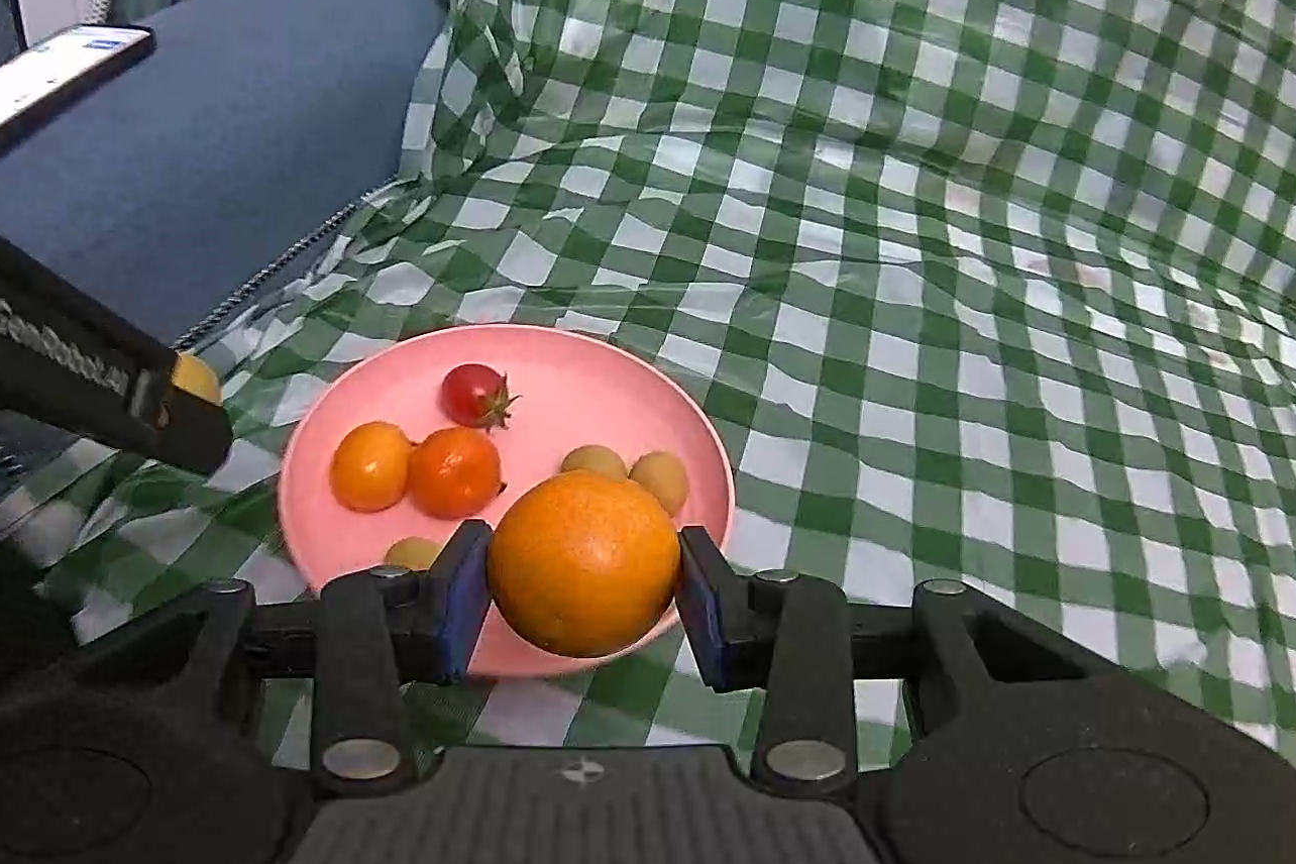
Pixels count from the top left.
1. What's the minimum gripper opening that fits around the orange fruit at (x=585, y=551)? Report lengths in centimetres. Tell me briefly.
3 centimetres or so.
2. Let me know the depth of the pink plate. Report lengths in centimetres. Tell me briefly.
About 40 centimetres.
